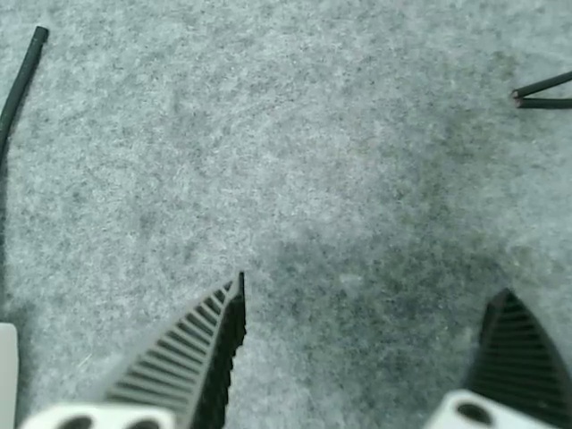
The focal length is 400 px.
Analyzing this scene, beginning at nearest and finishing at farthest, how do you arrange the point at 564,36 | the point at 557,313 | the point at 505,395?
the point at 505,395 < the point at 557,313 < the point at 564,36

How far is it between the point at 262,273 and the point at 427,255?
0.064m

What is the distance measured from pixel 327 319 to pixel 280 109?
0.088 metres

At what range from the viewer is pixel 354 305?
15.2cm

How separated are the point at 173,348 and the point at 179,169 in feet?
0.307

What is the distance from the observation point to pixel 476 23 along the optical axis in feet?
0.564

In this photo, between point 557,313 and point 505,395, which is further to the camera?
point 557,313

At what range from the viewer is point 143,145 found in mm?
174

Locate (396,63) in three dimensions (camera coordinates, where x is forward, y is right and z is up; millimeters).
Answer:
(171, 47, 64)

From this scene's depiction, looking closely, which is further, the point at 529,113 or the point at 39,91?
the point at 39,91

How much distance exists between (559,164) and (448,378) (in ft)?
0.299

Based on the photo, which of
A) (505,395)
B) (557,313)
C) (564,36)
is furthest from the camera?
(564,36)

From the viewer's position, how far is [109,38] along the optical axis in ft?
0.619

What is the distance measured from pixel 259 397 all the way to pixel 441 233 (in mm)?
91

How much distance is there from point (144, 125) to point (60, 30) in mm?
70

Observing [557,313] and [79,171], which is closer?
[557,313]

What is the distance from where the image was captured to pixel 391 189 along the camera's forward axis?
0.160 metres

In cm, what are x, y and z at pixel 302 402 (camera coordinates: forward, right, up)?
(14.6, 0.7, -6.8)

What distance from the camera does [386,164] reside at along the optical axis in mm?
162

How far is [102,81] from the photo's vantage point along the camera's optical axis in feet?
0.603

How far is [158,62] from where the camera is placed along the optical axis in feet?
0.599

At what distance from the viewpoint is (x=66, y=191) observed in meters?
0.174

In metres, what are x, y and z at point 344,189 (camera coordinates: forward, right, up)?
(0.161, 0.024, 0.011)
